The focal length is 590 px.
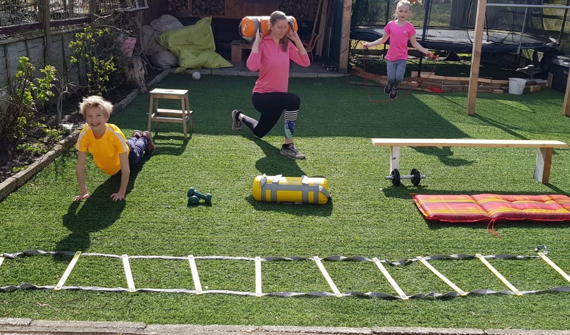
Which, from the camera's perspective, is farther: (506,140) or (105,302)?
(506,140)

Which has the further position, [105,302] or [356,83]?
[356,83]

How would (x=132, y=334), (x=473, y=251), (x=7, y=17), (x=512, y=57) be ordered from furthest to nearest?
(x=512, y=57) → (x=7, y=17) → (x=473, y=251) → (x=132, y=334)

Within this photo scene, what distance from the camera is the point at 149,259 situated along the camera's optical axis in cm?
404

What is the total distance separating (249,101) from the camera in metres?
9.74

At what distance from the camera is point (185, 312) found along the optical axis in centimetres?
338

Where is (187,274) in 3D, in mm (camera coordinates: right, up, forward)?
(-640, -701, 3850)

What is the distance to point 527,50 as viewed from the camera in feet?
45.4

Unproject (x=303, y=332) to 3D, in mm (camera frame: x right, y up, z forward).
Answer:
(101, -904, 3208)

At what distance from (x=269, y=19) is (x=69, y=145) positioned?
2.65 meters

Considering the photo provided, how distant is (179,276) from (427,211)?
2196 mm

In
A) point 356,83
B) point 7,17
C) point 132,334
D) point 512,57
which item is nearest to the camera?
point 132,334

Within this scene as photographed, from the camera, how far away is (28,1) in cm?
766

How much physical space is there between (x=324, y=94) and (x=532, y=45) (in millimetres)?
4816

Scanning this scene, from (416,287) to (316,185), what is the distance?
62.1 inches

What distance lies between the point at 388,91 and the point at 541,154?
3.43 metres

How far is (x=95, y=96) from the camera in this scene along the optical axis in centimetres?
514

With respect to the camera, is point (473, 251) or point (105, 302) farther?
point (473, 251)

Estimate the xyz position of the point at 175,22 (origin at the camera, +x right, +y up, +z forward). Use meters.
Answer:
(-2.59, 3.42, 13.86)

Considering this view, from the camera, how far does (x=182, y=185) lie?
5.52 meters

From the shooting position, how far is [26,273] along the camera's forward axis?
381cm

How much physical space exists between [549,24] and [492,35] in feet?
4.37

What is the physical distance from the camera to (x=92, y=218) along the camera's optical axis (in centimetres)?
471
